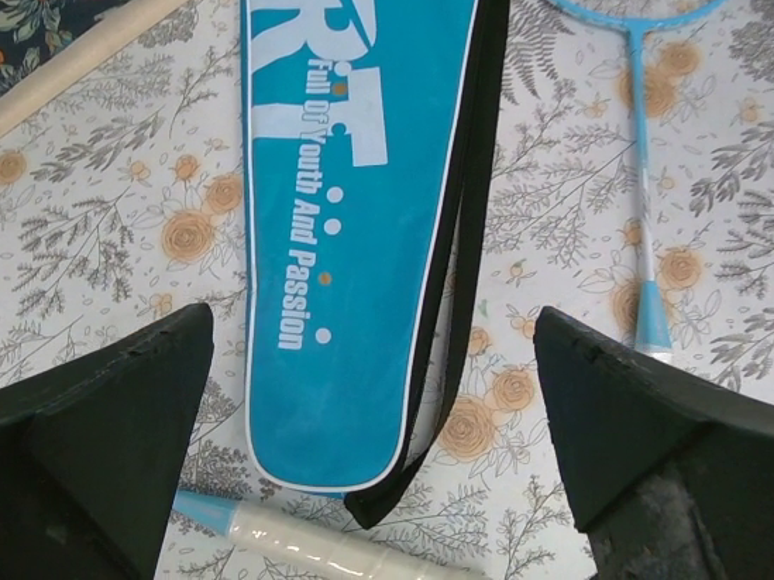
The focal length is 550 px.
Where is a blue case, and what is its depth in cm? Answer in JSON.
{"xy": [377, 4], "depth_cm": 44.2}
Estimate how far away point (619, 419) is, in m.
0.10
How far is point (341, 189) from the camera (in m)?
0.40
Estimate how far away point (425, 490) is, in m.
0.35
